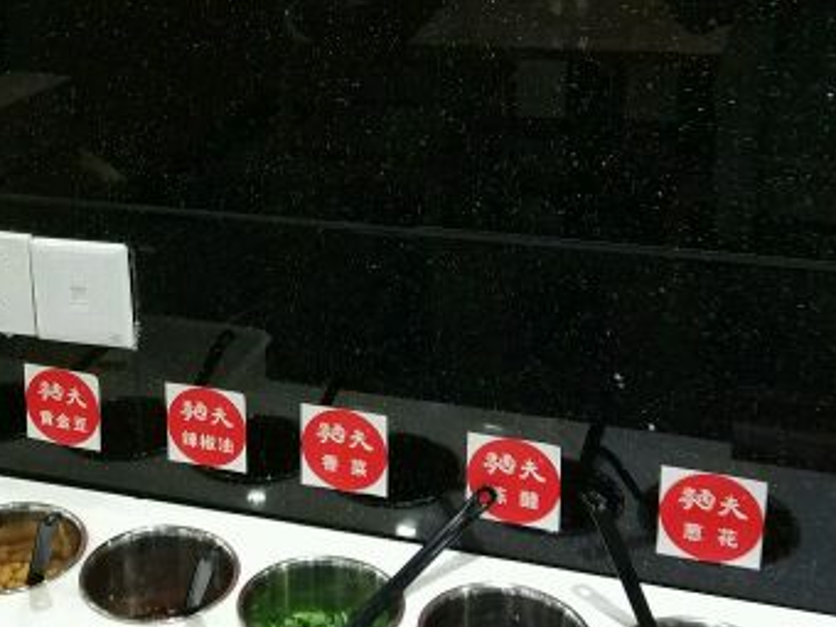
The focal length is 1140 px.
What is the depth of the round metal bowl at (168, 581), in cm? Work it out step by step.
Opposite edges: (79, 587), (237, 560)
Real size ~ 12.2 cm
Apparent size = sqrt((237 - 79)**2 + (587 - 560)**2) = 160 px
Depth = focal length * real size / apparent size = 1140 * 12.2 / 160 = 86.9 cm
